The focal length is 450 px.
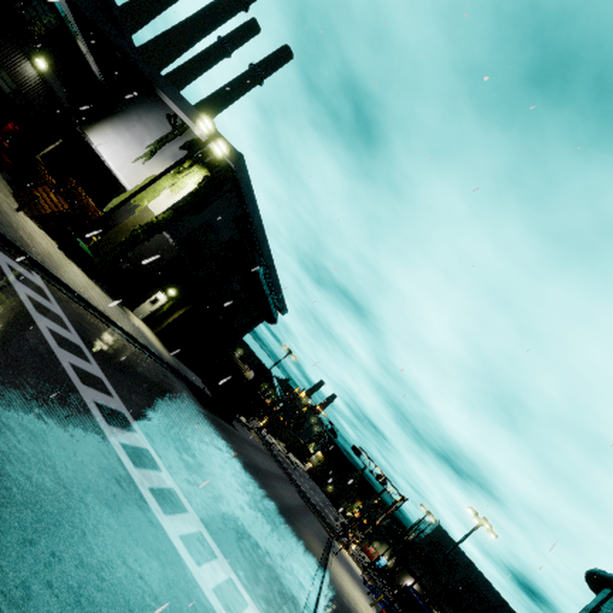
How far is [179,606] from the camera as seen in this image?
7775mm

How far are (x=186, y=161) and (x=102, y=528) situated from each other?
73.6ft

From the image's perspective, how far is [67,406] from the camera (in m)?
9.81

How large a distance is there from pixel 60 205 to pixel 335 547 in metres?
37.0

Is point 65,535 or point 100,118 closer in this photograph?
point 65,535

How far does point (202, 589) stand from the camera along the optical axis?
9.17 metres

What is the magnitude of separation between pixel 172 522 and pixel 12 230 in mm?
12261

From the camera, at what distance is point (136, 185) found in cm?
2625

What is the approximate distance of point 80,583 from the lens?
580 cm

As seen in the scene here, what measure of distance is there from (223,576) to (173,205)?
19621mm

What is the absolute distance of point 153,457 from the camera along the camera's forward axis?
12.8 m

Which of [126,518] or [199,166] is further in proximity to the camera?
[199,166]

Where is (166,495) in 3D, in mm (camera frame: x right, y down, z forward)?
(-3722, 5005, 11383)

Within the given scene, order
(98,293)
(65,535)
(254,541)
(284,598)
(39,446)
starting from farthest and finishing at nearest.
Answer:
(98,293)
(254,541)
(284,598)
(39,446)
(65,535)

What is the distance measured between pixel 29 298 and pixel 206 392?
24.6 m

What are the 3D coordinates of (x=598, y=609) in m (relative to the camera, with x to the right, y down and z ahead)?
(19.70, 20.67, 30.57)

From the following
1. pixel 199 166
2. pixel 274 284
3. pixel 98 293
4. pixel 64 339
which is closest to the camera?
pixel 64 339

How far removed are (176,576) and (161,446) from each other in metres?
6.20

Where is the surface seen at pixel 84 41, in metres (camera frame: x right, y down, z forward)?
(-13.98, -16.38, 28.92)

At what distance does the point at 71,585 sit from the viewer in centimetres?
562

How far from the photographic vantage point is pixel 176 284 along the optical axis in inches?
1234

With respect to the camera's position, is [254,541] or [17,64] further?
[17,64]

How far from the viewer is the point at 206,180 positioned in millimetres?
25434
